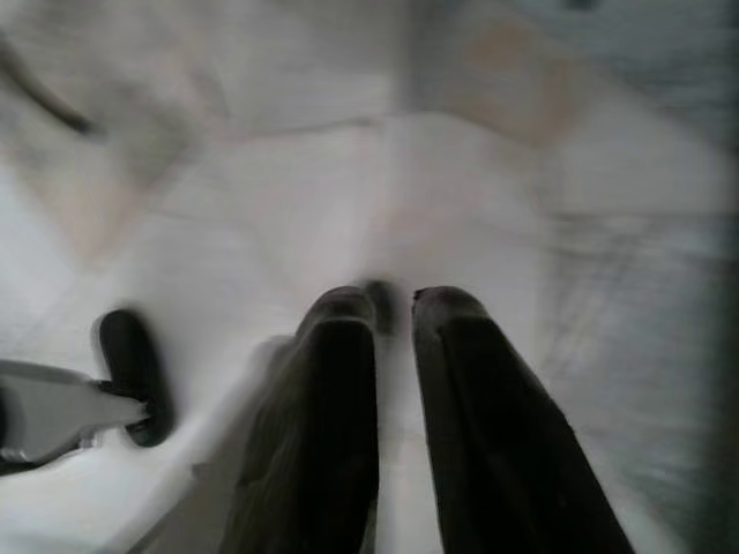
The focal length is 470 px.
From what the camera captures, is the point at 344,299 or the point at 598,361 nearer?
the point at 344,299

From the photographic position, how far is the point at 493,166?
0.598 m

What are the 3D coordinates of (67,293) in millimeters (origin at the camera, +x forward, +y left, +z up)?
(653, 423, -31)

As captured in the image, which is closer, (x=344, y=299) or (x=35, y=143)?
(x=344, y=299)

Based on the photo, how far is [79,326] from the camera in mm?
658

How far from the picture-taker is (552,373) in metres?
0.619

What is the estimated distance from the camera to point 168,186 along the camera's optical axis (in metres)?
0.623

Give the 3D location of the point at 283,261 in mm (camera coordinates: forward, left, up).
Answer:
(623, 113, 14)

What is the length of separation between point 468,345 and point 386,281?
1.797 feet

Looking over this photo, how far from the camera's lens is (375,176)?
1.982ft

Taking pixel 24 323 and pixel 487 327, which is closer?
pixel 487 327

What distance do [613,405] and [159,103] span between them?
0.728 meters

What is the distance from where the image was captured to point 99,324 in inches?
25.53

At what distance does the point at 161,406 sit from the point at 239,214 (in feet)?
0.977

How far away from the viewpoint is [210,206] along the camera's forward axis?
0.622 m

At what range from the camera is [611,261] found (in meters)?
0.602

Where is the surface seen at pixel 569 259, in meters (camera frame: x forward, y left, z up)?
(0.602, -0.261, 0.016)

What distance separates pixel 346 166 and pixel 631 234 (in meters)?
0.380

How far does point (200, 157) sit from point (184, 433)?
1.282ft

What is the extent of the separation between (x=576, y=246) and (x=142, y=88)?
0.600 m

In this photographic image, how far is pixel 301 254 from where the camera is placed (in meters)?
0.620
